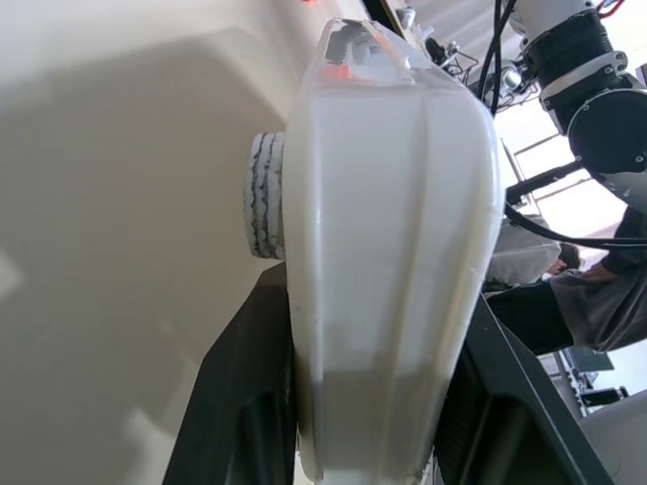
In camera coordinates, point (579, 74) has a depth of 26.4 cm.
From the lens, point (278, 224) is about 6.6 cm away.
Point (609, 175) is at a depth of 27.1 cm.
Relative to the camera, point (287, 430) sits at a depth of 6.2 cm.
The depth of point (17, 283) is 7.8 cm.
Looking through the camera, point (570, 21) is about 26.1 cm away.
